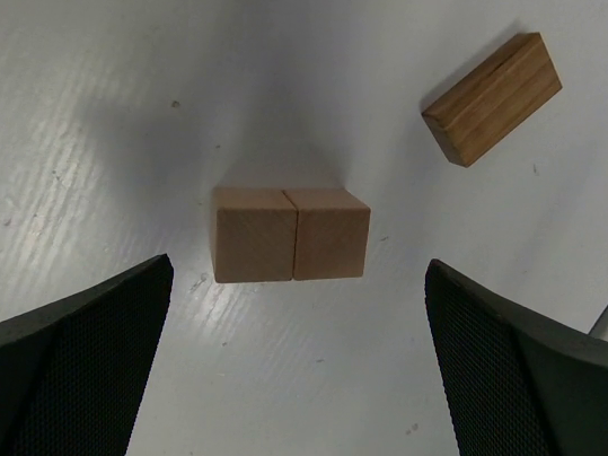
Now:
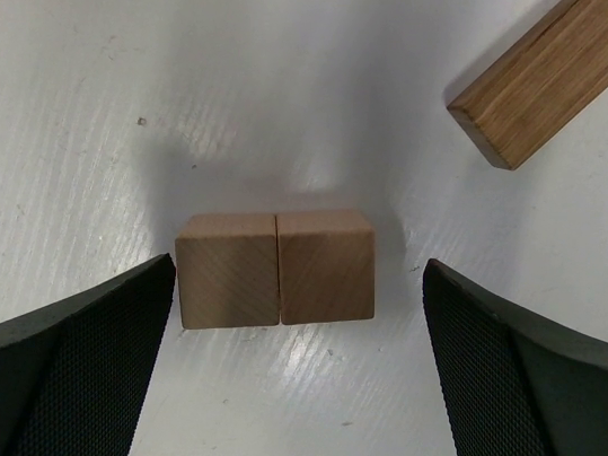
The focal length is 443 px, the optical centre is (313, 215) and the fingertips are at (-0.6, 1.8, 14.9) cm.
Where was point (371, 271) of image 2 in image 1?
[365, 241]
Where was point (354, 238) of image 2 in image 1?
[356, 215]
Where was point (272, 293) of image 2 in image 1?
[289, 255]
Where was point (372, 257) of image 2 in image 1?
[367, 230]
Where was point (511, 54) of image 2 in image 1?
[473, 79]
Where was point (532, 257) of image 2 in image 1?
[471, 234]
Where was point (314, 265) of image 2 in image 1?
[323, 235]
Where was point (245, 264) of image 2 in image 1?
[271, 232]
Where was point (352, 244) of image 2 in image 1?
[354, 219]
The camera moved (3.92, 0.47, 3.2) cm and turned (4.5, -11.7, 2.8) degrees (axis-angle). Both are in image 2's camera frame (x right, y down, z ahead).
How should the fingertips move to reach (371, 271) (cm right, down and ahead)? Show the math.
Match in image 1: (365, 241)
Lens distortion: small
Corrected for the turn = (365, 241) rotated by (-4.5, 11.7, -2.8) degrees = (463, 273)
Disparity in x = 463 - 371 = 92 px
Pixels from centre = 463 - 313 = 150 px
Depth = (focal length * move right - pixels from centre * move ahead) / disparity = (443 * 3.92 - 150 * 3.2) / 92 = (1736.56 - 480) / 92 = 1256.56 / 92 = 13.7 cm
Right of the camera = (x - centre x) * depth / focal length = (371 - 313) * 13.7 / 443 = 1.8 cm
Down from the camera = (y - centre y) * depth / focal length = (271 - 215) * 13.7 / 443 = 1.7 cm
Offset = (right, down, depth) - fingertips = (1.8, 1.7, 13.7) - (-0.6, 1.8, 14.9) = (2.4, -0.1, -1.2) cm
Would the fingertips close on that exact spot? maybe
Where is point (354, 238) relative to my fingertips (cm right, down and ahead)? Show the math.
Match in image 1: (356, 215)
Lens distortion: small
Corrected for the turn = (356, 215) rotated by (-4.5, 11.7, -2.8) degrees = (452, 246)
Disparity in x = 452 - 354 = 98 px
Pixels from centre = 452 - 313 = 139 px
Depth = (focal length * move right - pixels from centre * move ahead) / disparity = (443 * 3.92 - 139 * 3.2) / 98 = (1736.56 - 444.8) / 98 = 1291.76 / 98 = 13.2 cm
Right of the camera = (x - centre x) * depth / focal length = (354 - 313) * 13.2 / 443 = 1.2 cm
Down from the camera = (y - centre y) * depth / focal length = (238 - 215) * 13.2 / 443 = 0.7 cm
Offset = (right, down, depth) - fingertips = (1.2, 0.7, 13.2) - (-0.6, 1.8, 14.9) = (1.8, -1.1, -1.7) cm
Would the fingertips close on that exact spot? no
